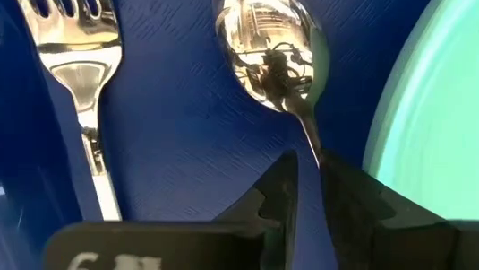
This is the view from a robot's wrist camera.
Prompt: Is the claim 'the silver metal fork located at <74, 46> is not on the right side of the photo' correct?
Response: yes

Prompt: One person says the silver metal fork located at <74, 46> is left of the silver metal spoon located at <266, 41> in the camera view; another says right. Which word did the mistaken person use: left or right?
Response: right

